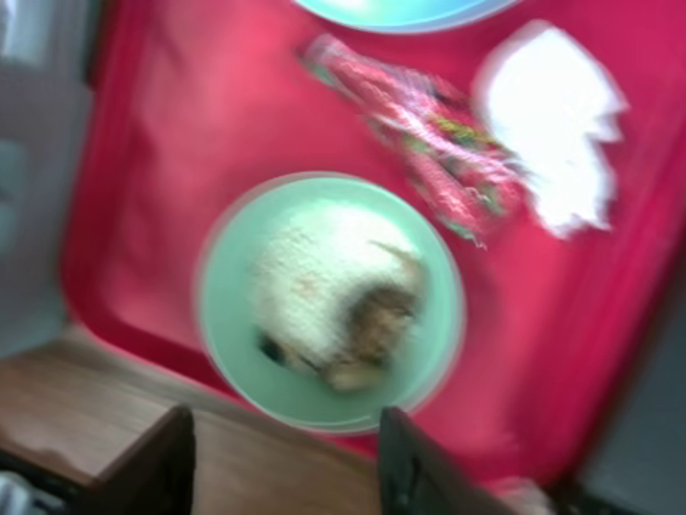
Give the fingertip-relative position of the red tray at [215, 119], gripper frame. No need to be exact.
left 0.04 metres, up 0.03 metres, forward 0.20 metres
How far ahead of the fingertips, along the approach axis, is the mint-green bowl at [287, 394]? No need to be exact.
0.12 metres
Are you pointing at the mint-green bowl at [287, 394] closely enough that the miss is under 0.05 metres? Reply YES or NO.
NO
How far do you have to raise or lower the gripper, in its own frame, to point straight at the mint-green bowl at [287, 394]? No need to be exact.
down 0.10 metres
